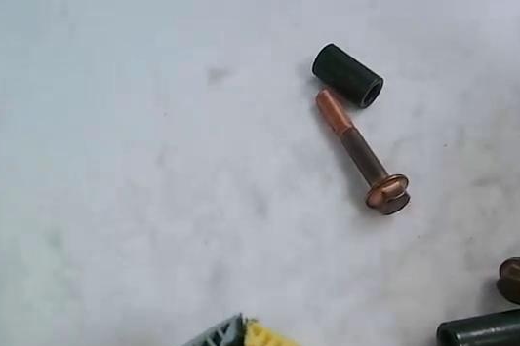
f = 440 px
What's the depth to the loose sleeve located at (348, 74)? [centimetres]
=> It's roughly 23.9 cm from the lens.
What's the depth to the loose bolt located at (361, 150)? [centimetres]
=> It's roughly 22.1 cm from the lens.
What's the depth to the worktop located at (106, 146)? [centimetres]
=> It's roughly 23.5 cm from the lens.
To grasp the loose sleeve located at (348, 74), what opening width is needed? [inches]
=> Just about 0.7 in.
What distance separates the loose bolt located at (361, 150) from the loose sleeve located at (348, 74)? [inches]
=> Estimated: 1.9 in.
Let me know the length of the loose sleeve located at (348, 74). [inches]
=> Best guess, 1.6 in.
